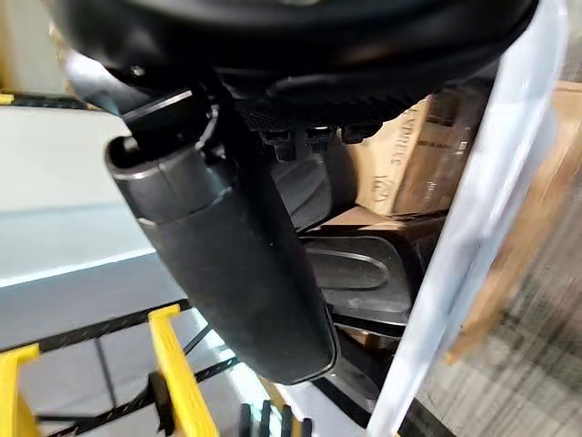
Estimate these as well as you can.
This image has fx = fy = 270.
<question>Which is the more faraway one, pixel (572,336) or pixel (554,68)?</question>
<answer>Pixel (572,336)</answer>
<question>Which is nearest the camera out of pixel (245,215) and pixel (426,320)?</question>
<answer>Pixel (245,215)</answer>
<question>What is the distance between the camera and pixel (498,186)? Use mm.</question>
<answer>204 millimeters</answer>
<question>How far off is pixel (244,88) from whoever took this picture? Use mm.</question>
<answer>56 millimeters</answer>
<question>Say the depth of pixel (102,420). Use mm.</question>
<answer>963 millimeters</answer>
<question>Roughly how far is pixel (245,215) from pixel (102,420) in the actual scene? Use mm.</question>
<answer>1306 millimeters</answer>
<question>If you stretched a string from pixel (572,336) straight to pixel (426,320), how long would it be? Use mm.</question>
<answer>489 millimeters</answer>
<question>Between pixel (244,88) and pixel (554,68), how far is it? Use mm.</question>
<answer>221 millimeters</answer>
